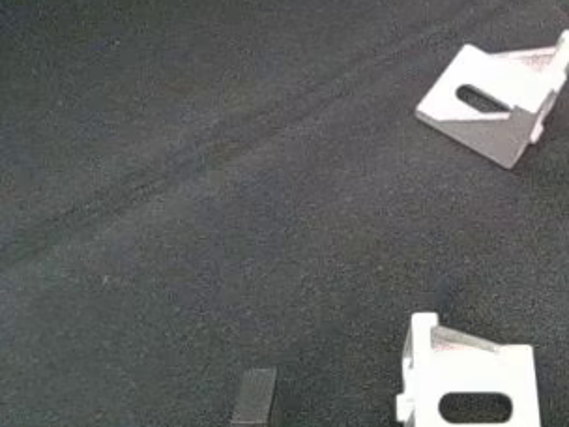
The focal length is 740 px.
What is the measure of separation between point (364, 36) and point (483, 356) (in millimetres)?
128

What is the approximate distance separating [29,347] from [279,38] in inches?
5.33

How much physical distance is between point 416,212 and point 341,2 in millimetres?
93

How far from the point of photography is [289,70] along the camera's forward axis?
27.1 cm

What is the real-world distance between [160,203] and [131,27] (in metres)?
0.08

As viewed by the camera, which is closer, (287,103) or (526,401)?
(526,401)

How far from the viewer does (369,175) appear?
0.25 metres

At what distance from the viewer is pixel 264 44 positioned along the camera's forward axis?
276 mm

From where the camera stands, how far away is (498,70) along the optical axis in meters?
0.25

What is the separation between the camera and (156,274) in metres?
0.24

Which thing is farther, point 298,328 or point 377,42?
point 377,42

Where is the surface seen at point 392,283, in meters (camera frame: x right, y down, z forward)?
(0.034, 0.022, 0.235)

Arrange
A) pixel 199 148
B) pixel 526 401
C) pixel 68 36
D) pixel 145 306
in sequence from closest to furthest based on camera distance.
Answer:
pixel 526 401, pixel 145 306, pixel 199 148, pixel 68 36

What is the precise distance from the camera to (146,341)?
233 mm

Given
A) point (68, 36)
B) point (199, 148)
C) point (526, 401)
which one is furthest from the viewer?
point (68, 36)

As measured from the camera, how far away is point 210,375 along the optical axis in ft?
0.75

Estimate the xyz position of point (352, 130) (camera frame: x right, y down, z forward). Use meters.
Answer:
(0.024, -0.030, 0.259)

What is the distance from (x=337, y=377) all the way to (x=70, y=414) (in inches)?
3.05

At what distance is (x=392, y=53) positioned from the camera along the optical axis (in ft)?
0.89

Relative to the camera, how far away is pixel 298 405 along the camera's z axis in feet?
0.73

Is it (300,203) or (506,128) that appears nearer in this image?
(506,128)

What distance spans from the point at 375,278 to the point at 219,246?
0.168ft

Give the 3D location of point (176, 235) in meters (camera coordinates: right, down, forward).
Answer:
(-0.034, 0.007, 0.247)
